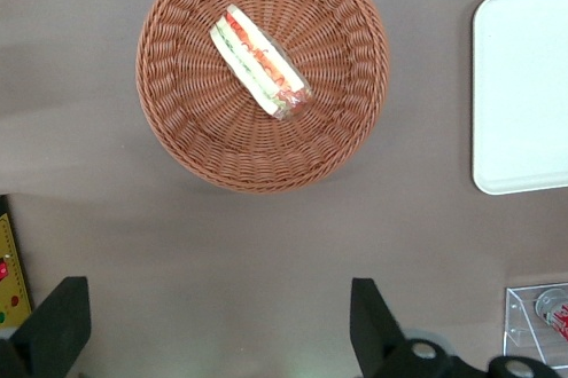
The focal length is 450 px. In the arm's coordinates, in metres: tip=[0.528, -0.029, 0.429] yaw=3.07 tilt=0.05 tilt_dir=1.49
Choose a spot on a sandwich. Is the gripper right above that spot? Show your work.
Sandwich: at (258, 58)
Going straight down, the gripper lands at: (245, 111)
Error right in the picture: about 0.017 m
Error up in the picture: about 0.069 m
Picture right, in the arm's axes = (cos(yaw), sin(yaw)) = (cos(3.07), sin(3.07)) = (-0.997, 0.072)
Picture up, in the arm's axes = (-sin(yaw), cos(yaw)) = (-0.072, -0.997)
Move = error right * picture right + error up * picture up = 0.017 * (-0.997, 0.072) + 0.069 * (-0.072, -0.997) = (-0.022, -0.068) m
Target = tip + move = (0.528, -0.029) + (-0.022, -0.068) = (0.506, -0.097) m
Distance to move = sqrt((-0.022)^2 + (-0.068)^2) = 0.071 m
Lined up (within 0.02 m)? 0.071 >= 0.02, so no
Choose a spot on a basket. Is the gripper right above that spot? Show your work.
Basket: at (173, 107)
Going straight down, the gripper lands at: (245, 111)
Error right in the picture: about -0.089 m
Error up in the picture: about 0.009 m
Picture right, in the arm's axes = (cos(yaw), sin(yaw)) = (cos(3.07), sin(3.07)) = (-0.997, 0.072)
Picture up, in the arm's axes = (-sin(yaw), cos(yaw)) = (-0.072, -0.997)
Move = error right * picture right + error up * picture up = -0.089 * (-0.997, 0.072) + 0.009 * (-0.072, -0.997) = (0.088, -0.015) m
Target = tip + move = (0.528, -0.029) + (0.088, -0.015) = (0.616, -0.044) m
Distance to move = sqrt(0.088^2 + (-0.015)^2) = 0.089 m
Lined up (within 0.02 m)? 0.089 >= 0.02, so no
